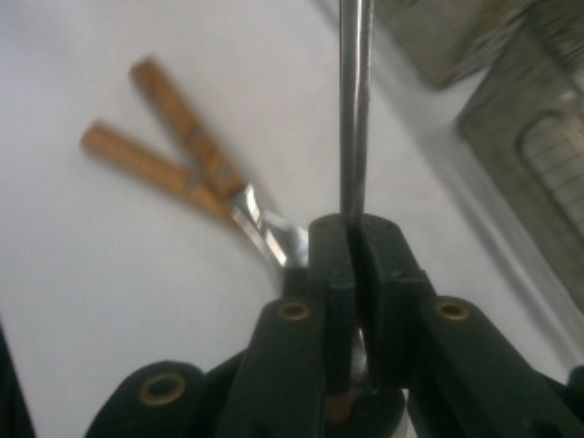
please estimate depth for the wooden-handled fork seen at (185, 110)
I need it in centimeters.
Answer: roughly 20.1 cm
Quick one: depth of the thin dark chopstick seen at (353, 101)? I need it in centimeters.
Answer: roughly 8.0 cm
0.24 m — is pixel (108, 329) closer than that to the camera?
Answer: yes
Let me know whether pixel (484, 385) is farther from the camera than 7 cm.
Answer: no
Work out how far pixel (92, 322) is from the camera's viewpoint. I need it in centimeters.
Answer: roughly 18.4 cm
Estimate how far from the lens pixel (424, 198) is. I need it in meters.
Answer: roughly 0.203 m
